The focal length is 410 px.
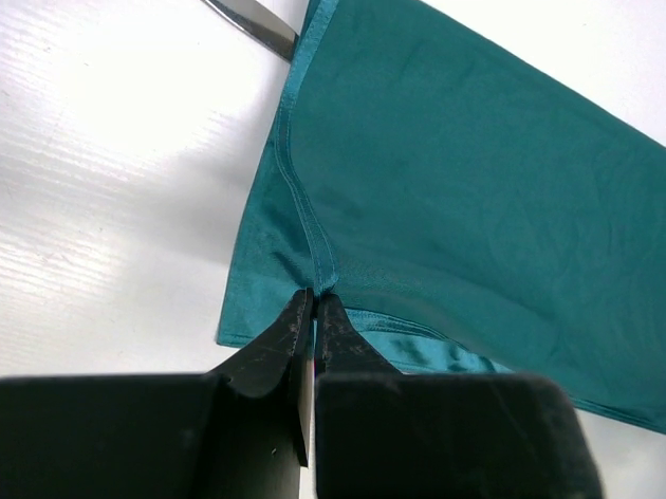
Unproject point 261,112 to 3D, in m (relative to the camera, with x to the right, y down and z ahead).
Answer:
(-0.040, -0.077, 0.233)

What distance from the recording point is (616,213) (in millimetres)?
322

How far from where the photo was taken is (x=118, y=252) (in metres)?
0.224

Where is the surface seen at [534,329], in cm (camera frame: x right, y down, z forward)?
(15.6, 6.2, 31.7)

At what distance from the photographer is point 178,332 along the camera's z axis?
243 mm

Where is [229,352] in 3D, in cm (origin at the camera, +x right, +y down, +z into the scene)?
(-6.4, 6.4, 25.6)

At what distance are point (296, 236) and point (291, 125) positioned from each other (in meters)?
0.062

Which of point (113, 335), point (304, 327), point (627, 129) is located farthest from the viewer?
point (627, 129)

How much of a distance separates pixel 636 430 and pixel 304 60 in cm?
46.3

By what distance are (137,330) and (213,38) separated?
166mm

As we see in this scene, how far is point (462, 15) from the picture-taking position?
259mm

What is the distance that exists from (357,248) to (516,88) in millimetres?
150

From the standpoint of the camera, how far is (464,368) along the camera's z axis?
0.306 meters

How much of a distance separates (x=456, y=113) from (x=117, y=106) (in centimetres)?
19.2

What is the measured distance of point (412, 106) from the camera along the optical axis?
246mm

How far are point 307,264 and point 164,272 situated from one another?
8.1 cm

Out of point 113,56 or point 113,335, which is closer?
point 113,56

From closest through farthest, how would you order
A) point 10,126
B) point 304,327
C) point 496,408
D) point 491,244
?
point 496,408 → point 304,327 → point 10,126 → point 491,244

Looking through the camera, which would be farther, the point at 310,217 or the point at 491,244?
the point at 491,244

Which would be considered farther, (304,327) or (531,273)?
(531,273)

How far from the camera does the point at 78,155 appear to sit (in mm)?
209

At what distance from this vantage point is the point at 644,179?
1.063ft

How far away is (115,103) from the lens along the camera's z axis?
0.210m
